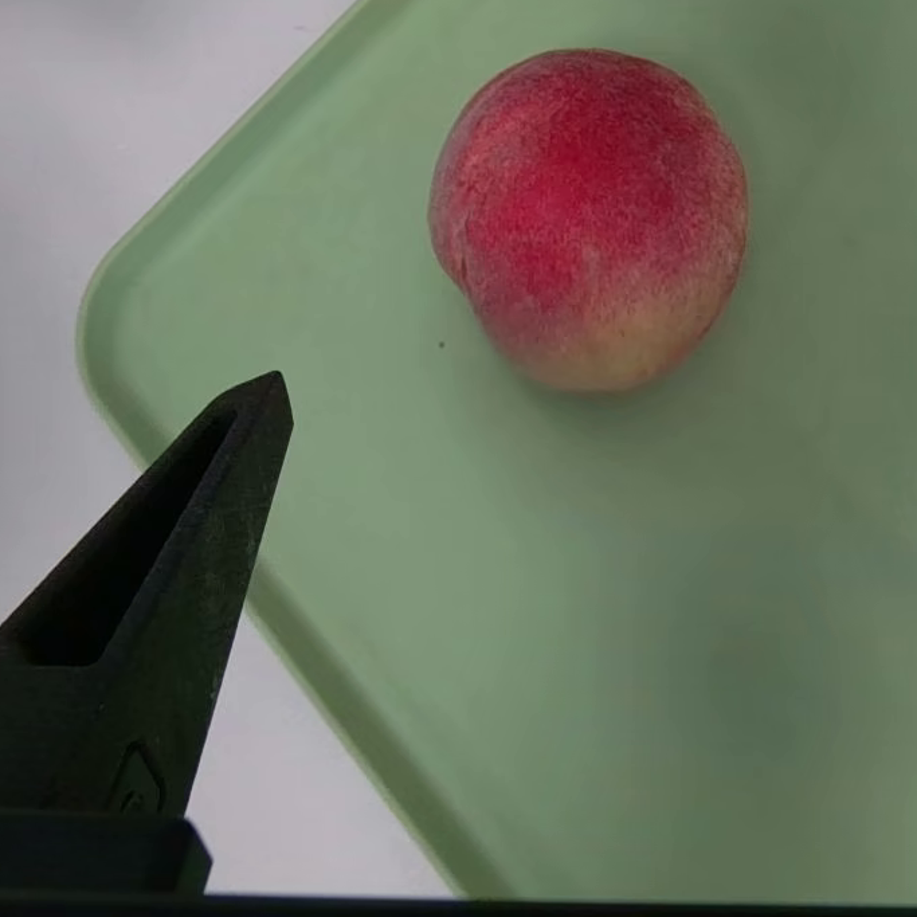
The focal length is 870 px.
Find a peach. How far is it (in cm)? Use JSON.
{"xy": [588, 183], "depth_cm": 16.7}
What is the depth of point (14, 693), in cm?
6.9
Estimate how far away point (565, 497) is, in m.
0.231
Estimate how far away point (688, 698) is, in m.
0.218
